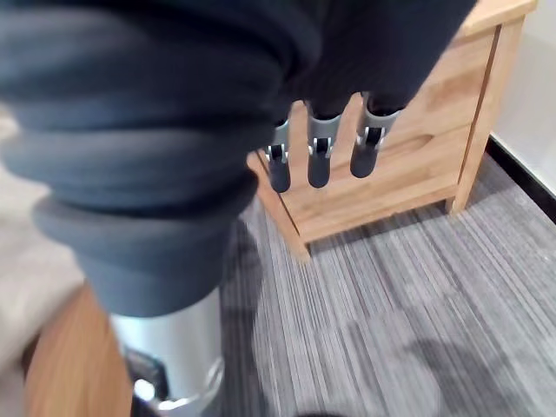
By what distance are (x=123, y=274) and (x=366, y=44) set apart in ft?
0.28

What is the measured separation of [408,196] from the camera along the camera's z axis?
0.59 metres

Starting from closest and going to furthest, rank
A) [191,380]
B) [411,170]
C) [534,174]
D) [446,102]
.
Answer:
[191,380], [446,102], [411,170], [534,174]

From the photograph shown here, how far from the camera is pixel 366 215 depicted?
629mm

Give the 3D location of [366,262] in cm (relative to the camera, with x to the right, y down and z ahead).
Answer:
(25.8, 10.5, 69.9)

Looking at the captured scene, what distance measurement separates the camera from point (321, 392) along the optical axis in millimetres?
580

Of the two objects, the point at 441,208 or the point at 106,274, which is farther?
the point at 441,208

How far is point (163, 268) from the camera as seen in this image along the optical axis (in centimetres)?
6.4

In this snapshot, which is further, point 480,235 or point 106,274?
point 480,235

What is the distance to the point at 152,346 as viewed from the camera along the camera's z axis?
0.08 meters

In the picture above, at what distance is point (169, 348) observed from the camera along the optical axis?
0.08m

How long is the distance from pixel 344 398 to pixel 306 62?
65.5cm

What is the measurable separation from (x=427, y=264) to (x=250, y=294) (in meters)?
0.45

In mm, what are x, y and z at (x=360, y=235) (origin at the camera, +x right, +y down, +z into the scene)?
(258, 38, 742)

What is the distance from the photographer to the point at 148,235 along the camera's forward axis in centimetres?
5.8

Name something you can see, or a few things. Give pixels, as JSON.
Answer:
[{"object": "grey carpet", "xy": [417, 296]}]

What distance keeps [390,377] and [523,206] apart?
1.659 feet

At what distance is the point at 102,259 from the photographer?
2.40 inches
